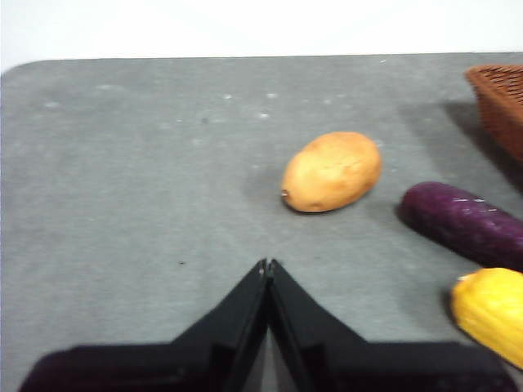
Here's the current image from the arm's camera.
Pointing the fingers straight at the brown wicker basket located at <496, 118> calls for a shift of nine inches right and zero inches up.
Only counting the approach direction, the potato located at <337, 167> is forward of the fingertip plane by seven inches.
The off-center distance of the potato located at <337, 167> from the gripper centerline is two inches right.
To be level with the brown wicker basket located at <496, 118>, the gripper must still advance eleven inches.
